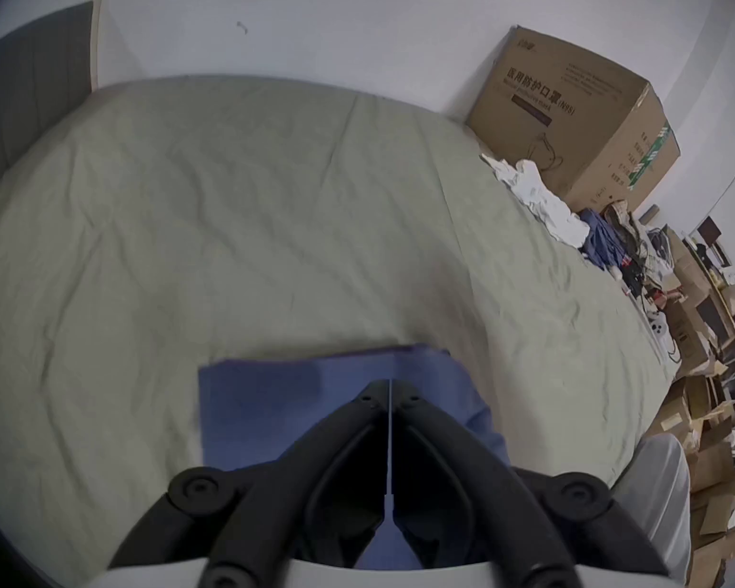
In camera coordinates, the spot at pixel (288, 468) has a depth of 5.9 cm.
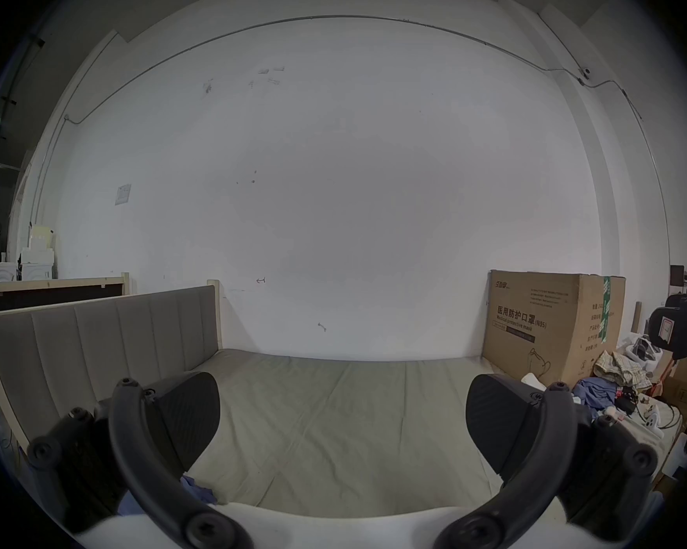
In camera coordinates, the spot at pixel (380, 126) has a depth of 107.4 cm.
